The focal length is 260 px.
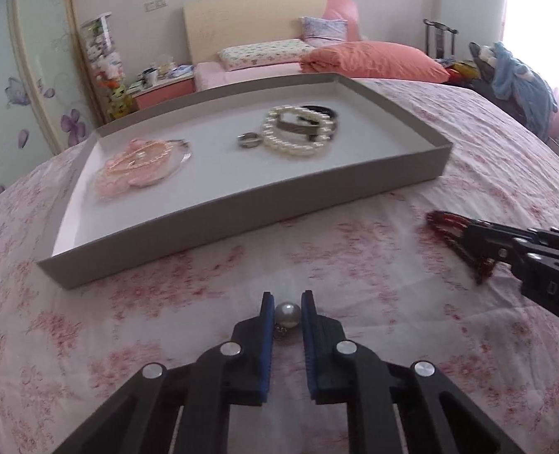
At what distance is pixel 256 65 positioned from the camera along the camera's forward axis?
1.465 m

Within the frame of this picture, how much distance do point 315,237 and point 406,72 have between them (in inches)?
50.48

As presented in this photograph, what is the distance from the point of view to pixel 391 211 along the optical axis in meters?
0.170

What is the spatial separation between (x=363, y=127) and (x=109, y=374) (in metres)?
0.302

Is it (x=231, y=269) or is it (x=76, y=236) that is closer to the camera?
(x=231, y=269)

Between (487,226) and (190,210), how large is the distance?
0.180 meters

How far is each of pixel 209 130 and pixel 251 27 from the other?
6.580 ft

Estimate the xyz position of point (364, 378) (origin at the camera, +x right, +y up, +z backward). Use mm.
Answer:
(23, -41, -58)

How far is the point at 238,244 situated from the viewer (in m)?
0.156

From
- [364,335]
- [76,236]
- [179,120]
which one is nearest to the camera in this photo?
[364,335]

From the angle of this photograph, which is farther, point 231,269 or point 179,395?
point 231,269

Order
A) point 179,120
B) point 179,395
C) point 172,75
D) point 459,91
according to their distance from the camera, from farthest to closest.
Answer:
point 172,75, point 459,91, point 179,120, point 179,395

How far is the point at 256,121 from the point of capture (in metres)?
0.260

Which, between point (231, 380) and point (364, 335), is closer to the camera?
point (231, 380)

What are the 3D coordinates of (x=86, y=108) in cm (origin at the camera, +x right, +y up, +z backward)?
(-150.3, 94.1, -139.6)

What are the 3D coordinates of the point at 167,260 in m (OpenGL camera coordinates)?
(-0.071, -0.021, -0.151)

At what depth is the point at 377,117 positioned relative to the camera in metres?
0.252

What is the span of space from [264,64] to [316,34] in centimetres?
66.2

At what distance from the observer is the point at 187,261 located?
0.491 ft

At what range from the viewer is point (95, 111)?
155.5 centimetres

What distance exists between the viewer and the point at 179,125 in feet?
0.878

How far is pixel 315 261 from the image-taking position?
0.145 metres

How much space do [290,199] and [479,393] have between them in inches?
6.28
